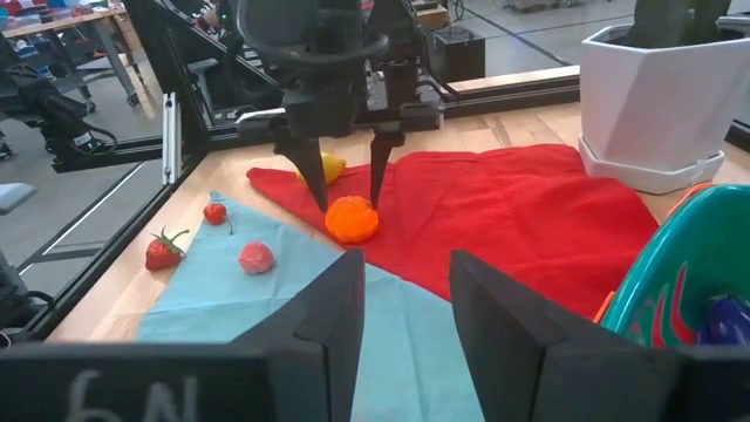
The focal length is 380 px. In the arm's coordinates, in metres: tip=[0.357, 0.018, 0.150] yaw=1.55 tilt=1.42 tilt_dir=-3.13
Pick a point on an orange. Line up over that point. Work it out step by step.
Orange: pixel (352, 219)
Going straight down, the gripper lands: below the picture
Offset right in the picture ≈ -0.052 m
Offset up in the picture ≈ 0.233 m
Picture right, in the arm's axes = (cos(yaw), sin(yaw)) = (cos(1.55), sin(1.55)) = (0.021, 1.000)
Picture up, in the arm's axes = (-sin(yaw), cos(yaw)) = (-1.000, 0.021)
Move = offset right · picture right + offset up · picture up = -0.052 · (0.021, 1.000) + 0.233 · (-1.000, 0.021) = (-0.234, -0.047) m
Target = tip + move = (0.357, 0.018) + (-0.234, -0.047) = (0.123, -0.029) m
Distance to move = √((-0.234)² + (-0.047)²) = 0.239 m
Lined up before the move (within 0.02 m)? 0.239 ≥ 0.02, so no
